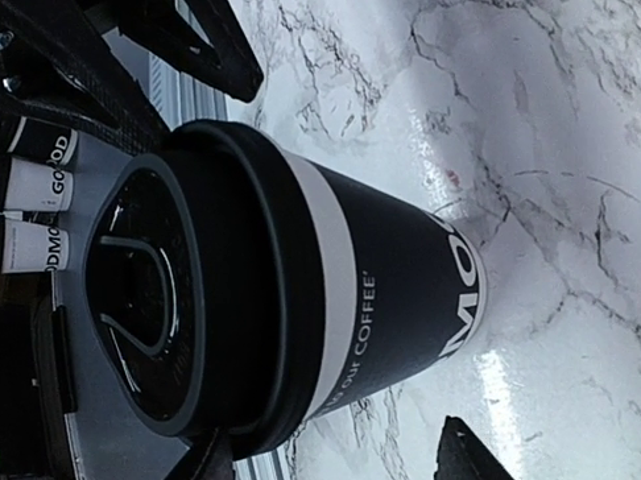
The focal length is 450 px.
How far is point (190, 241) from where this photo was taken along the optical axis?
0.08 meters

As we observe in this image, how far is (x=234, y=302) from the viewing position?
82 mm

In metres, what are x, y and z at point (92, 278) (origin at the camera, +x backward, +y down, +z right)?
(-0.122, 0.012, -0.067)

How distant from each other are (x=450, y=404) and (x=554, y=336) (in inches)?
2.13

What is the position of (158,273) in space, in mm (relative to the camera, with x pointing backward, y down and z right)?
(-103, 8, -38)

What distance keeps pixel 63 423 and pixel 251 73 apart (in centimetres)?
75.8

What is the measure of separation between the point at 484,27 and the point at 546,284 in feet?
0.38

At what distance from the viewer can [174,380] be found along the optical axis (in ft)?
0.32

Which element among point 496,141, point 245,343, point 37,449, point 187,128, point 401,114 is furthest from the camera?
point 37,449

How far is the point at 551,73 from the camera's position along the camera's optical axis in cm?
15.7

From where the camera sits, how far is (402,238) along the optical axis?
0.12 meters

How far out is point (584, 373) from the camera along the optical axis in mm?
142

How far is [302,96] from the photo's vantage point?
258 mm

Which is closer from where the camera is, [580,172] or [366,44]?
[580,172]

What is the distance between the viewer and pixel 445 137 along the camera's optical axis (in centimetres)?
19.1

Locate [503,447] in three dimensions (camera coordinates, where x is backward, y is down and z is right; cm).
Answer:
(-16.1, 8.5, 7.3)

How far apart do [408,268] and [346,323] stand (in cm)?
3.1

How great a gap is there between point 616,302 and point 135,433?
0.44m

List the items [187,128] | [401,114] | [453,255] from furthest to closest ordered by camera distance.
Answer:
[401,114], [453,255], [187,128]

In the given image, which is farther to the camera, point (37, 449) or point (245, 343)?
point (37, 449)

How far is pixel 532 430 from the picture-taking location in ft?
0.50

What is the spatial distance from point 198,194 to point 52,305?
0.74 m

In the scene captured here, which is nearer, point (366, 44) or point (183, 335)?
point (183, 335)
